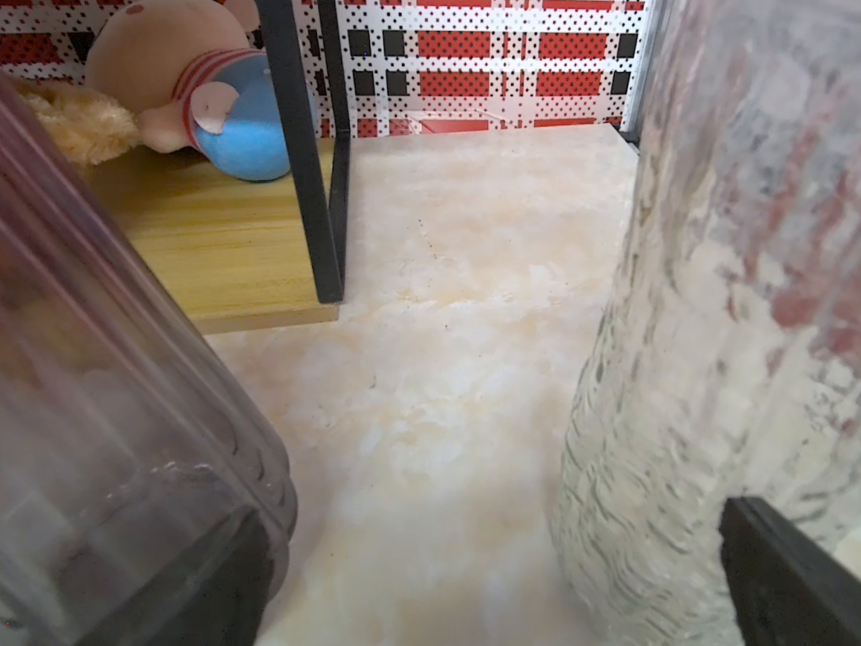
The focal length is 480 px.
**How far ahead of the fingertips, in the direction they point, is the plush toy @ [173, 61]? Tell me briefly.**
Still 28.0cm.

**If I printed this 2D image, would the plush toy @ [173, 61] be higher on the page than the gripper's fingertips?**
Yes.

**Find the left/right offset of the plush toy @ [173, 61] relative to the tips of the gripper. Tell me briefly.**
Maybe 21.6cm to the left.

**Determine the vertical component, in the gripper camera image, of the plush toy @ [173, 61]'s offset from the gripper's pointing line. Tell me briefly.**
Roughly 5.8cm up.

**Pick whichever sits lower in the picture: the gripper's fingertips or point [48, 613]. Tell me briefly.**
In the picture, point [48, 613] appears lower than the gripper's fingertips.

